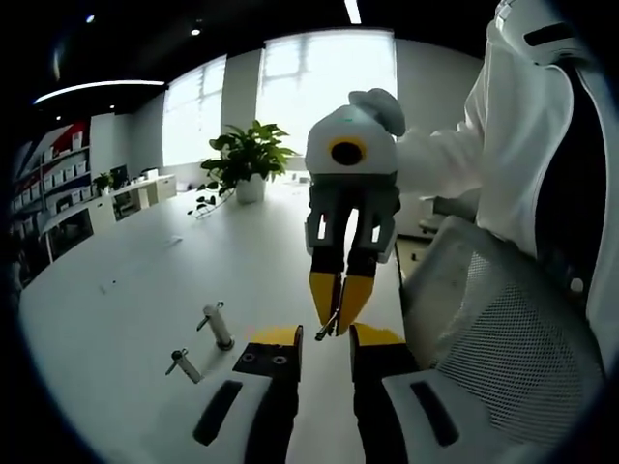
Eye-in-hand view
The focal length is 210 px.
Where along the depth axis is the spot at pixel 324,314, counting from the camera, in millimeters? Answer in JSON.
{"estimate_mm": 145}
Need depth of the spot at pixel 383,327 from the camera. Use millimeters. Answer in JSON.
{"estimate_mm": 270}
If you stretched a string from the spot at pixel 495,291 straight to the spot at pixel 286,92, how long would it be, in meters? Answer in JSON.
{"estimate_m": 2.851}
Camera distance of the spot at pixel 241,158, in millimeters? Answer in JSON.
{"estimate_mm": 746}
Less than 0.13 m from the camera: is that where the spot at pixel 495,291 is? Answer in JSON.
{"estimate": false}
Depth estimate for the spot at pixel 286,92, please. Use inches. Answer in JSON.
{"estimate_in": 84.8}
